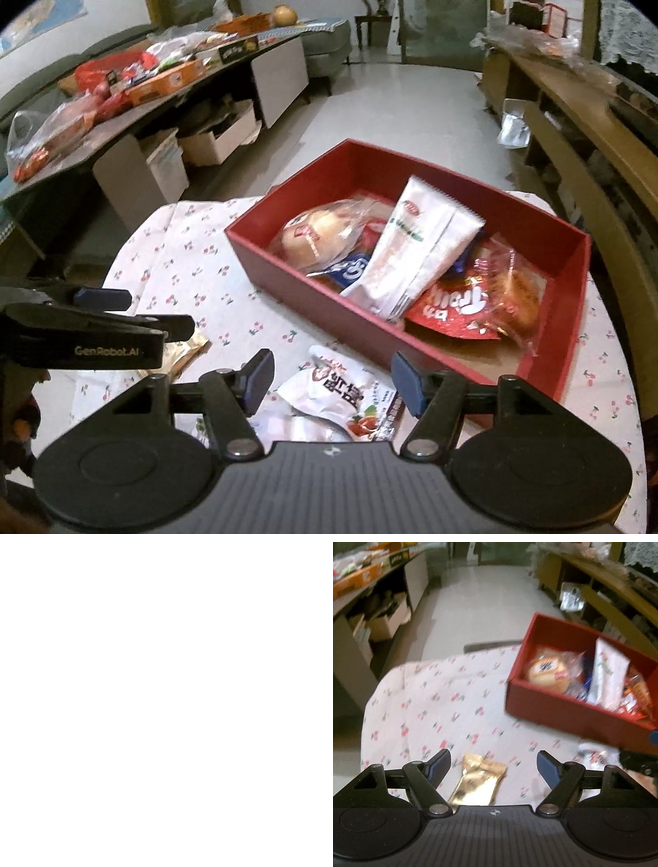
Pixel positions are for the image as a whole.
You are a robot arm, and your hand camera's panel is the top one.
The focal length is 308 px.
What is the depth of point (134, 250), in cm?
34.6
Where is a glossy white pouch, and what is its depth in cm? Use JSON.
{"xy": [342, 396], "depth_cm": 21.5}
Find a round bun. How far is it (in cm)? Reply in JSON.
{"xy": [317, 243], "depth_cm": 25.4}
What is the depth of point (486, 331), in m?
0.222
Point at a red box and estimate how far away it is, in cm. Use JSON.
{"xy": [288, 283], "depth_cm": 23.9}
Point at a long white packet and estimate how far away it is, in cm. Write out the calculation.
Pixel: (420, 251)
Opposite edges: (380, 237), (442, 274)
Size in pixels = √((442 - 380)² + (274 - 237)²) = 72 px
Actual size ≈ 5.8 cm
Depth = focal length × actual size / size in pixels = 308 × 5.8 / 72 = 24.8 cm
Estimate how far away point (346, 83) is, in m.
1.612
